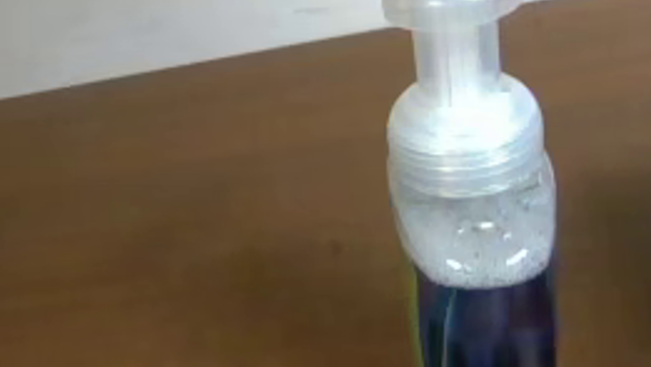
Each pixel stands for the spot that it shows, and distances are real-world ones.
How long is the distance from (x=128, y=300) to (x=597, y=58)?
0.317m

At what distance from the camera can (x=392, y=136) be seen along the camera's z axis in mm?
243

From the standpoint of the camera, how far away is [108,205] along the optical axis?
18.53 inches

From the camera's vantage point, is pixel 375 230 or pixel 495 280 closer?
pixel 495 280

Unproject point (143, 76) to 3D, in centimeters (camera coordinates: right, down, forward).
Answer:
(-14.4, -8.5, 62.8)

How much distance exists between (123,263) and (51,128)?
0.201m

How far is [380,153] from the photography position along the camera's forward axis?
47.3 centimetres

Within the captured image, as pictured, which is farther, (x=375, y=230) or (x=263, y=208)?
(x=263, y=208)

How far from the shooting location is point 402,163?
0.241 meters

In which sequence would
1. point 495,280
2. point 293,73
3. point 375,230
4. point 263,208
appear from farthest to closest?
1. point 293,73
2. point 263,208
3. point 375,230
4. point 495,280

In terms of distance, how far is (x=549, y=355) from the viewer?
10.02 inches

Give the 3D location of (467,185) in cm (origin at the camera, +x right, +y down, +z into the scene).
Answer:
(3.7, 0.1, 23.2)

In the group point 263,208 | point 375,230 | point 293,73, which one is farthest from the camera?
point 293,73

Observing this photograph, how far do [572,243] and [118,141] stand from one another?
0.299 metres

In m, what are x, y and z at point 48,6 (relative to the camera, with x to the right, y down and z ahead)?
(-0.214, -0.138, 0.601)

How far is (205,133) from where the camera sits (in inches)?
20.81

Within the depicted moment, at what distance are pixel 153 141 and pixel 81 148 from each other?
5.4 centimetres

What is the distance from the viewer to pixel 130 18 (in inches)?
23.98

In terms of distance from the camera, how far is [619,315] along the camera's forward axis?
0.343 m

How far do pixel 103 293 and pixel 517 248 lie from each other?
0.237 m

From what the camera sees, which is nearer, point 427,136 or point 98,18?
point 427,136

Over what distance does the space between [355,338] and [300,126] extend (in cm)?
19.6

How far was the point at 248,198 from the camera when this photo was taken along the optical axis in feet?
1.494
